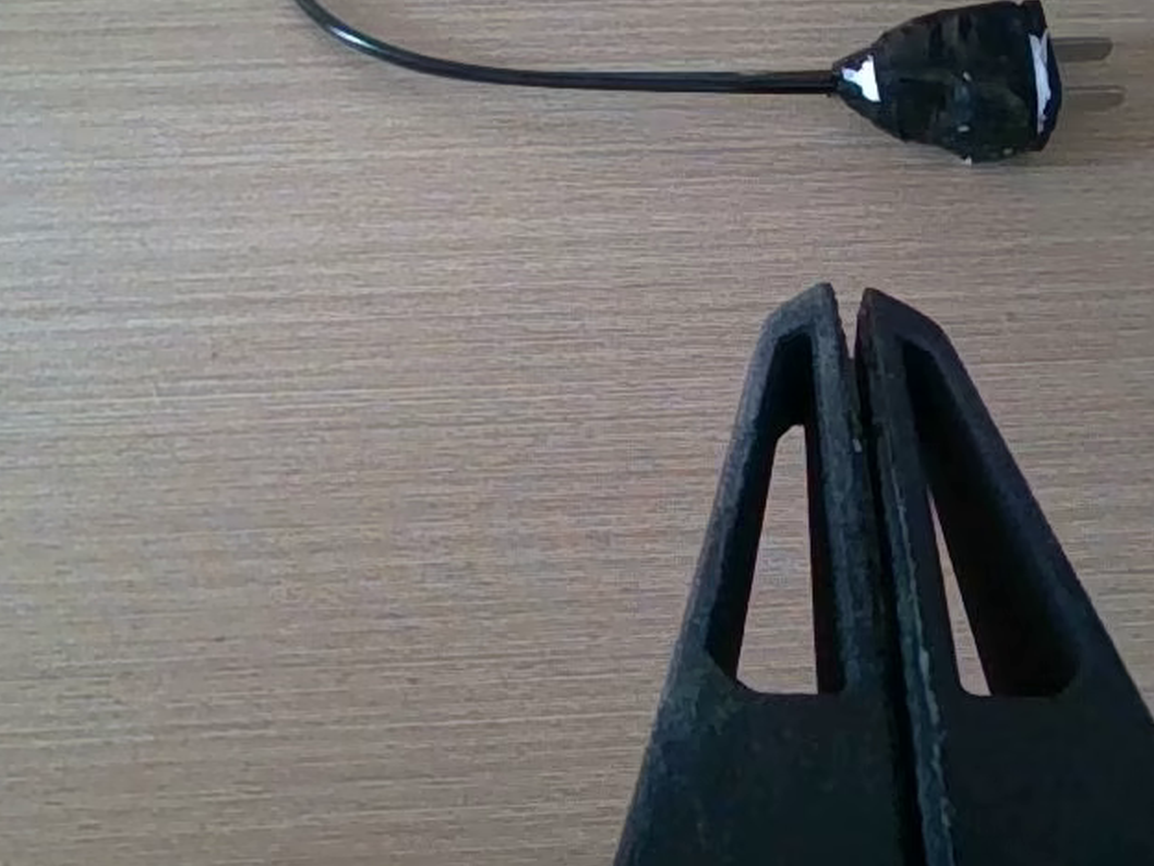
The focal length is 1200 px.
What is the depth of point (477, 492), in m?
0.231
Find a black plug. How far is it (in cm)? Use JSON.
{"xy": [953, 82], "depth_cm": 25.4}
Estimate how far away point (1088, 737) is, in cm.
7.6
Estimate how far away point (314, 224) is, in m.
0.254
